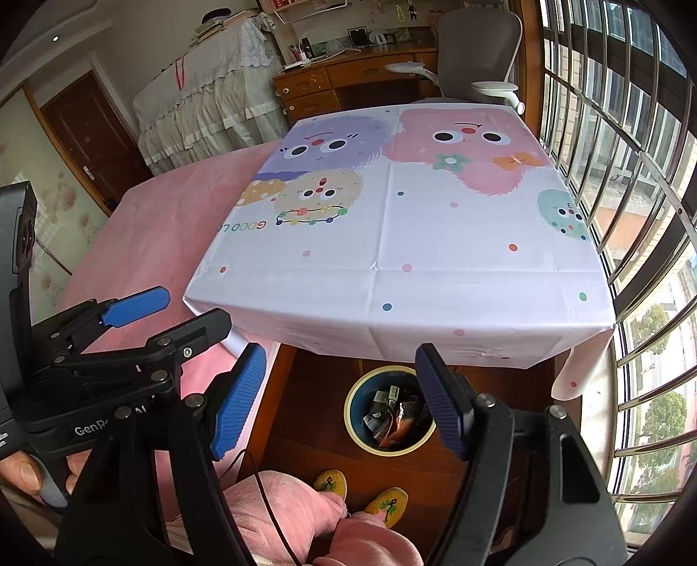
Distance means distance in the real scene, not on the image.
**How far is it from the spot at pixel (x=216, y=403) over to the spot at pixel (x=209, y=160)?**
around 148.1 centimeters

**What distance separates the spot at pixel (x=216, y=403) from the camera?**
around 8.0 centimeters

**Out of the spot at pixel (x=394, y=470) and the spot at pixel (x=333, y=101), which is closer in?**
the spot at pixel (x=394, y=470)

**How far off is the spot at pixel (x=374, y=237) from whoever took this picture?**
around 38.8 centimeters

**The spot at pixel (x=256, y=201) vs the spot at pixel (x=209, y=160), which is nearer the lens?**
the spot at pixel (x=256, y=201)

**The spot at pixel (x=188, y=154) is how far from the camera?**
around 185.9 centimeters

